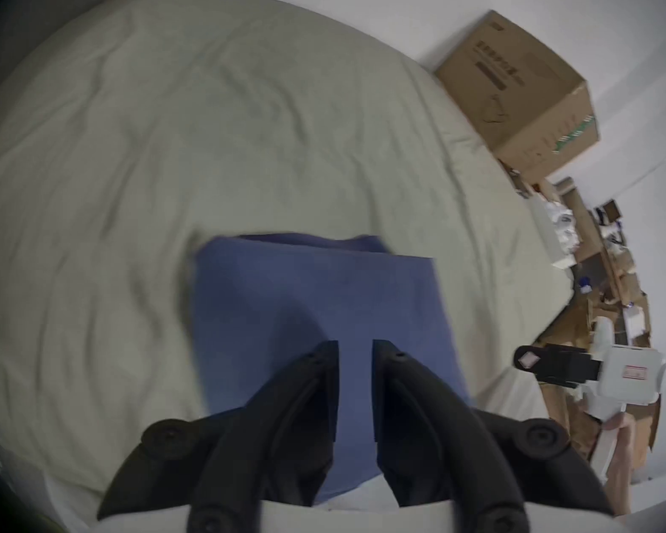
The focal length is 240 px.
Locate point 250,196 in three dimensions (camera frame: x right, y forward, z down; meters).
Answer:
(-0.077, 0.210, -0.063)

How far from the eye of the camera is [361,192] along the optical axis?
276 mm

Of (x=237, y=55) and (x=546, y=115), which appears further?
(x=546, y=115)

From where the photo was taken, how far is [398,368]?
80mm

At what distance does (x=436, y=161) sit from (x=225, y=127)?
37.1cm

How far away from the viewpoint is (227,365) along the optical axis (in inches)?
5.90

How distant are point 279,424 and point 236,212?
18.1cm

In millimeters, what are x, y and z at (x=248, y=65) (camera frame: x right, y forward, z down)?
(-140, 272, -303)

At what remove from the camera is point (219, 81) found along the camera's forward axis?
0.236 meters

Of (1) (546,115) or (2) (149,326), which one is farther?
(1) (546,115)

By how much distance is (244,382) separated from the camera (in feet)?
0.489

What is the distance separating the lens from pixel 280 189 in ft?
0.744

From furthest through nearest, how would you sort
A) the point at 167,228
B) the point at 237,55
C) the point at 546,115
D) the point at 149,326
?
the point at 546,115, the point at 237,55, the point at 167,228, the point at 149,326

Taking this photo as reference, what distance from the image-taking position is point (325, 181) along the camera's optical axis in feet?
0.842

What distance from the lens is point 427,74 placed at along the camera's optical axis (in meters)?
0.770

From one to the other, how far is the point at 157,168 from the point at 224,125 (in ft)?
0.301

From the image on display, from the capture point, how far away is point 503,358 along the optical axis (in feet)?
0.965

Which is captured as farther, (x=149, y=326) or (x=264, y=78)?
(x=264, y=78)

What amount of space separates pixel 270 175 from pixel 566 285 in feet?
3.529

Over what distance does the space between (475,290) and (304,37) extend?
0.650 metres

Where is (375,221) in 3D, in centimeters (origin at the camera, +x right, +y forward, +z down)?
(4.8, 26.8, -5.1)

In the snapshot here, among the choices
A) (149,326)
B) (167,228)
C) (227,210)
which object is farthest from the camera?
(227,210)

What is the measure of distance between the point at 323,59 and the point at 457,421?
1.900 feet
